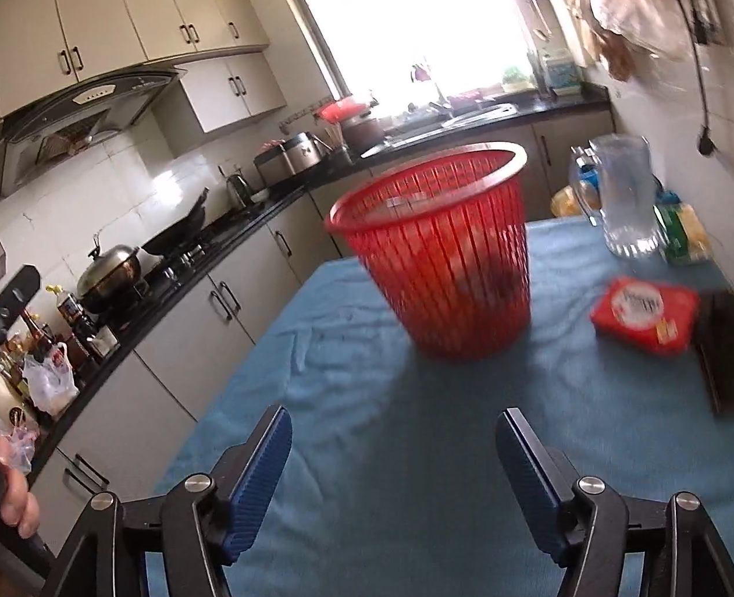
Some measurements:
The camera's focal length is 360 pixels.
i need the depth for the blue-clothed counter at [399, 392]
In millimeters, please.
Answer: About 367 millimeters.
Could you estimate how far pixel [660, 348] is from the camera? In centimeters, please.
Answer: It's 23.7 centimeters away.
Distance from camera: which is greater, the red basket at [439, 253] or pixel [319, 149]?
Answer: It would be pixel [319, 149].
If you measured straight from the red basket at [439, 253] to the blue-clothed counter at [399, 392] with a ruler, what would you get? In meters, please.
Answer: Just about 0.163 meters.
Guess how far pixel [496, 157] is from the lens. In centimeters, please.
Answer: Roughly 34.7 centimeters.
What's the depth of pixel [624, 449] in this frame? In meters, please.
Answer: 0.203 meters from the camera.
